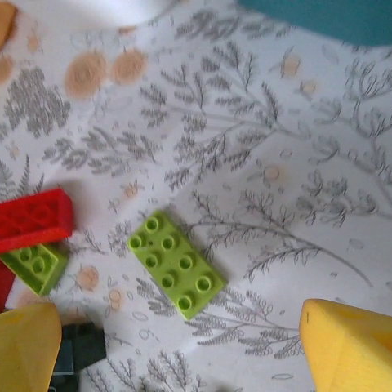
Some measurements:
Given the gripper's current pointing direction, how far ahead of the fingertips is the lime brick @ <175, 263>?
Approx. 8.7 centimetres
